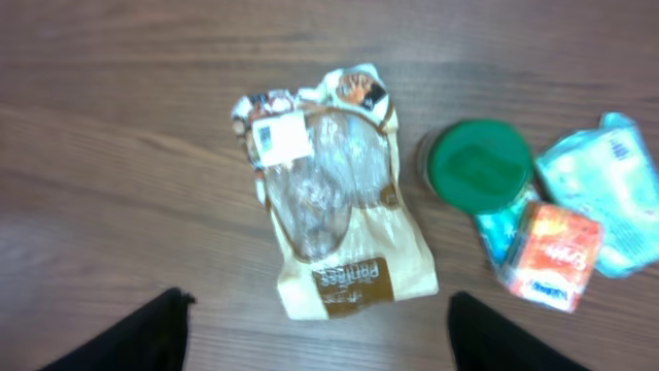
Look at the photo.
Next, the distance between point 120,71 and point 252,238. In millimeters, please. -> Approximately 217 mm.
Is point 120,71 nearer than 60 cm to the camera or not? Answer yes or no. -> Yes.
